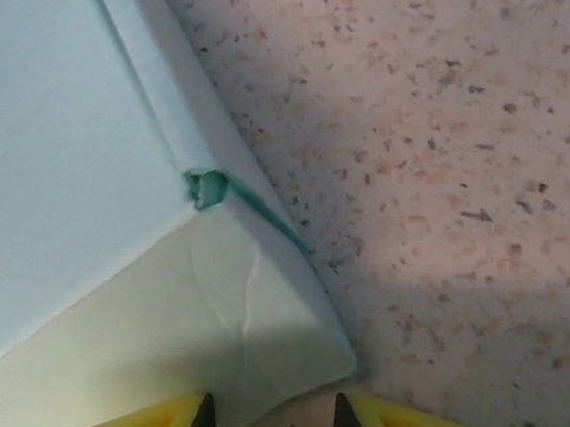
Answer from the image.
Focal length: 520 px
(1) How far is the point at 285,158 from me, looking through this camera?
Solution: I'd estimate 11.9 cm.
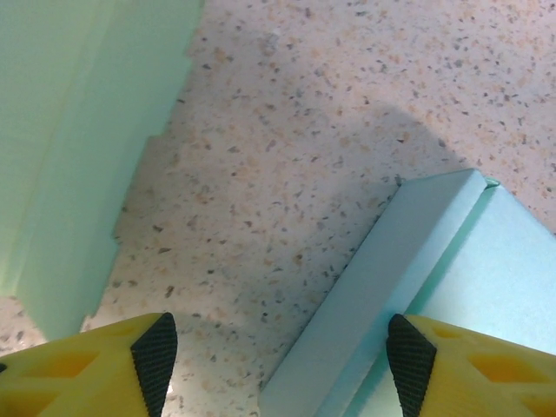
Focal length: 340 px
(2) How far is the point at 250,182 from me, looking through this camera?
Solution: I'd estimate 12.2 cm.
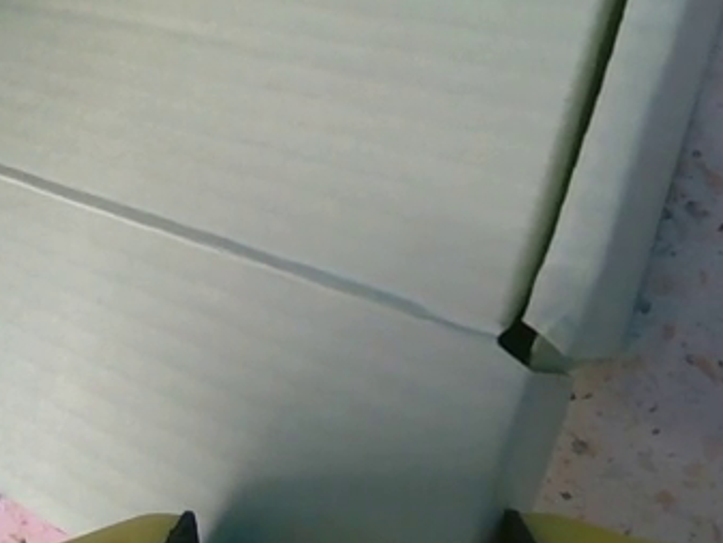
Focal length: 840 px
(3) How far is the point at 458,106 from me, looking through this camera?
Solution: I'd estimate 9.0 cm.
